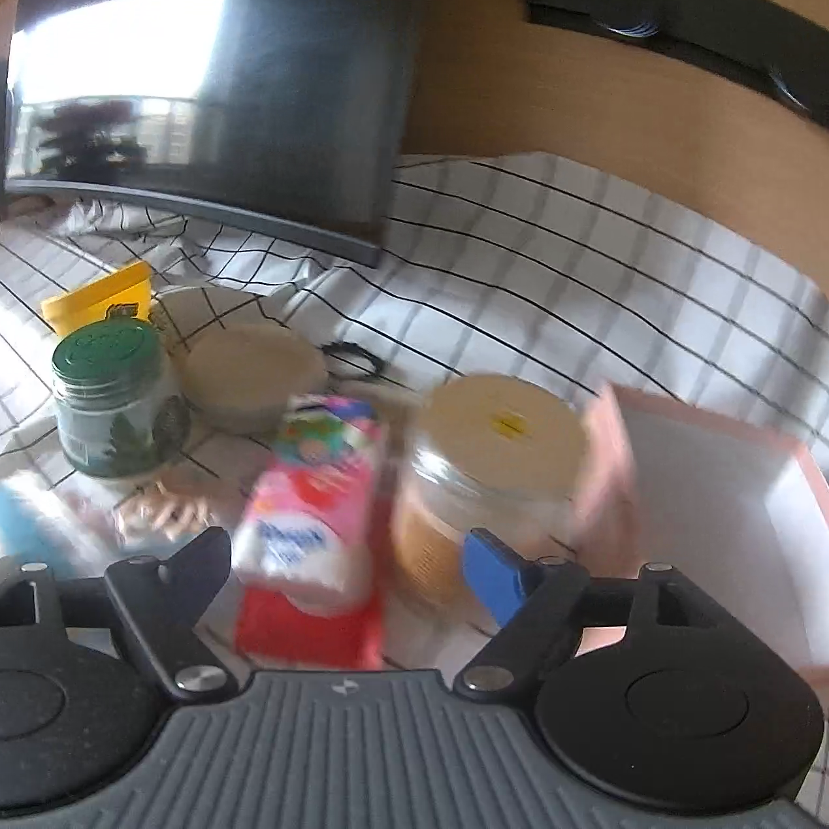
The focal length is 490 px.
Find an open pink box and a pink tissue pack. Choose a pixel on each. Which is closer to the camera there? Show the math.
Open pink box: at (724, 502), depth ≈ 29.1 cm
Pink tissue pack: at (313, 510), depth ≈ 22.7 cm
Comparison: 22.7 < 29.1
Answer: pink tissue pack
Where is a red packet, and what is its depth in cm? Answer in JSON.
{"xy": [304, 626], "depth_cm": 21.2}
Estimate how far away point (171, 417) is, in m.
0.27
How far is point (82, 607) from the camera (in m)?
0.07
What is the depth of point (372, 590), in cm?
22.7
